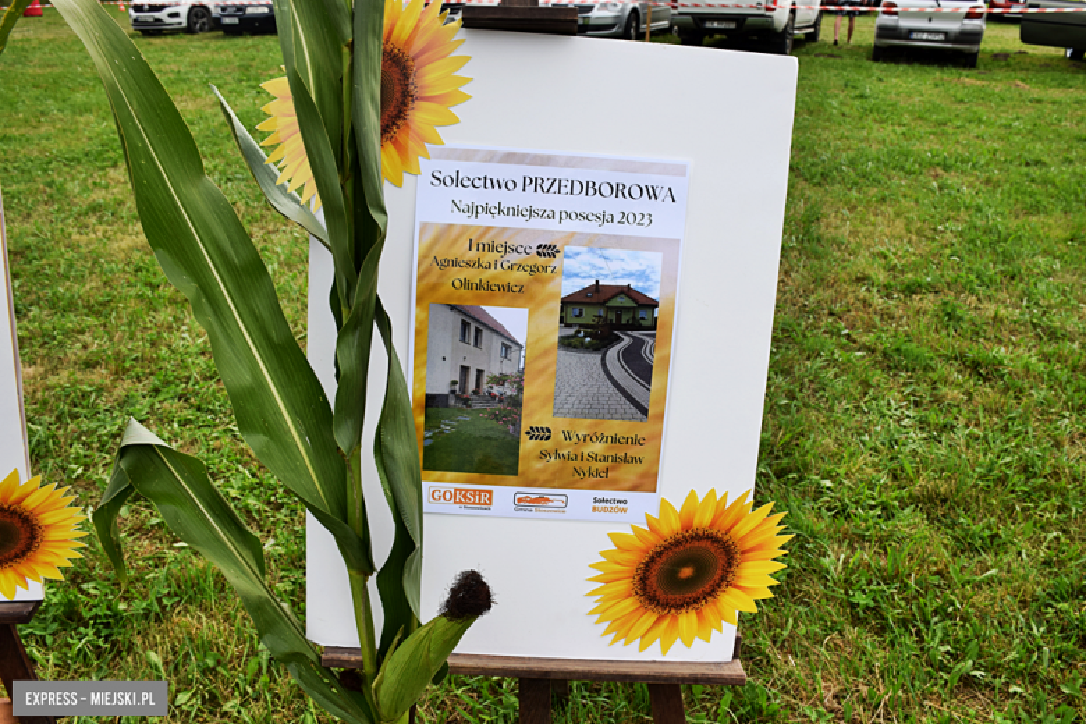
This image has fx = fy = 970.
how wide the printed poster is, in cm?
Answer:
29.3
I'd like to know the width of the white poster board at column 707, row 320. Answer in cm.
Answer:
52.5
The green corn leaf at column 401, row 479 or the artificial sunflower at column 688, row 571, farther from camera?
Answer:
artificial sunflower
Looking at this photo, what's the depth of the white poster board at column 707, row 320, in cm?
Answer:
110.8
